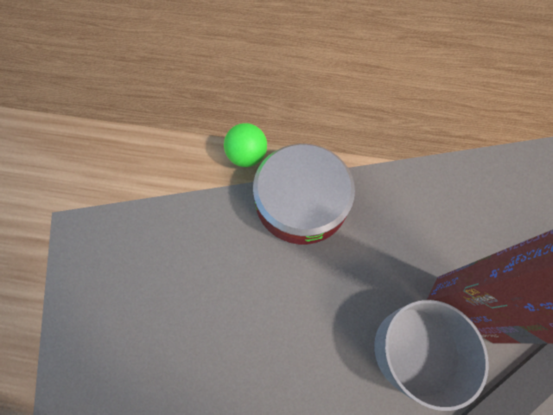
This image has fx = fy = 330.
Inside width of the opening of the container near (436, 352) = 0.06 m
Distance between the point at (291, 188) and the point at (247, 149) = 0.05 m
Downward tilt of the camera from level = 68°
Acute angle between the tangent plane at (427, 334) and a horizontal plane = 0°
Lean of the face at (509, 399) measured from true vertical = 90°
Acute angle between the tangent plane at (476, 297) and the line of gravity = 0°
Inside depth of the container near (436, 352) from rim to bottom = 0.03 m
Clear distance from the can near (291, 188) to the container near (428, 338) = 0.08 m
